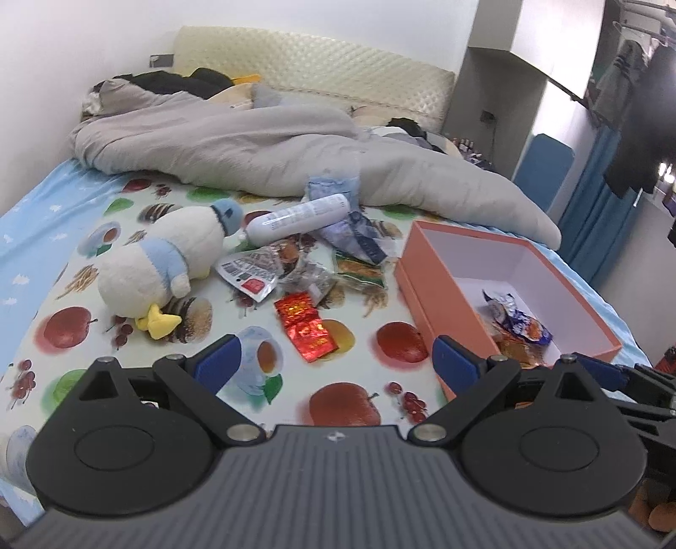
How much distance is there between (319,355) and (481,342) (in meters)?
0.202

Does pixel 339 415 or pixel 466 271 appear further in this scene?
pixel 466 271

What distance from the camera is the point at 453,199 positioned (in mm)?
841

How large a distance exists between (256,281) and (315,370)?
16.9 centimetres

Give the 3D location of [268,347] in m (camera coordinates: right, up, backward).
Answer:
(-0.090, -0.107, -0.395)

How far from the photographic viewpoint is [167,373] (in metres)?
0.078

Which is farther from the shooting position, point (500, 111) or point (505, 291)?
point (500, 111)

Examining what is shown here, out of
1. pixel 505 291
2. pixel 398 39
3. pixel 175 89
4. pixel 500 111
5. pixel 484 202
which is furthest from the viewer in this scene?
pixel 500 111

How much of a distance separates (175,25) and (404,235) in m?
1.932

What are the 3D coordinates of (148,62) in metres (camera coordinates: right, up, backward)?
(-1.223, 1.305, -1.443)

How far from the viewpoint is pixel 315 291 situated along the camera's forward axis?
470mm

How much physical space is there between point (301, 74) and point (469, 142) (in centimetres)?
125.4

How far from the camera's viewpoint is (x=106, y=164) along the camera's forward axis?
63.5cm

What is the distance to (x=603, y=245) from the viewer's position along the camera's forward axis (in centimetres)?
168.0

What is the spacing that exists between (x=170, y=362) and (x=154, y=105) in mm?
1112

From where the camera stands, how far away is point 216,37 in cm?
139.5

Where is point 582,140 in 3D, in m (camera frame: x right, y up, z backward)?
(1.767, 0.900, -1.647)

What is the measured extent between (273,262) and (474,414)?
1.490 ft

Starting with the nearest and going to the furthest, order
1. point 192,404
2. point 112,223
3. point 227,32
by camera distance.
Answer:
point 192,404 < point 112,223 < point 227,32

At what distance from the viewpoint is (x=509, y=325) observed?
0.499 metres

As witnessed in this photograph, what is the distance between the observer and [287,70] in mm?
1595

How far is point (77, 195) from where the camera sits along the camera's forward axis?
57.1 centimetres

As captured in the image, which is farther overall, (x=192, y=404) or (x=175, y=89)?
(x=175, y=89)
